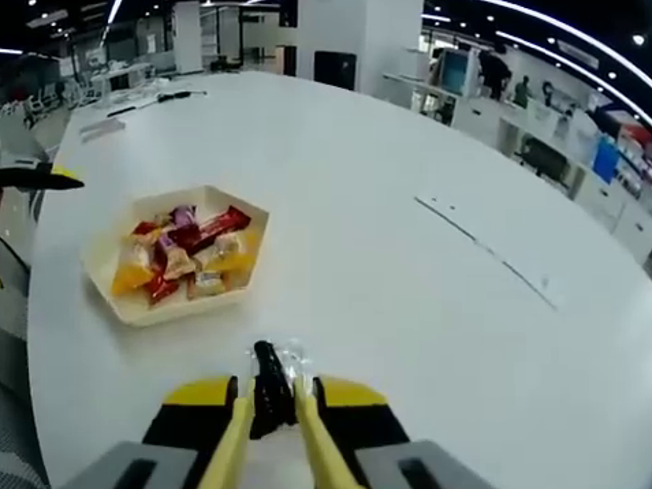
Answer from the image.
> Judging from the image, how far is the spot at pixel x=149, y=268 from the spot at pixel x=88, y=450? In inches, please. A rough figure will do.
7 in.
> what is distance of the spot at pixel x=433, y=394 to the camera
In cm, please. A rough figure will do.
22 cm.
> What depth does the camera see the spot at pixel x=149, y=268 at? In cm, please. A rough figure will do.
24 cm.
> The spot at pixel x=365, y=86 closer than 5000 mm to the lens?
Yes.
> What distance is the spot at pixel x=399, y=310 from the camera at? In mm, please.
284 mm.
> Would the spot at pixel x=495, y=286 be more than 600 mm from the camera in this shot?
No.
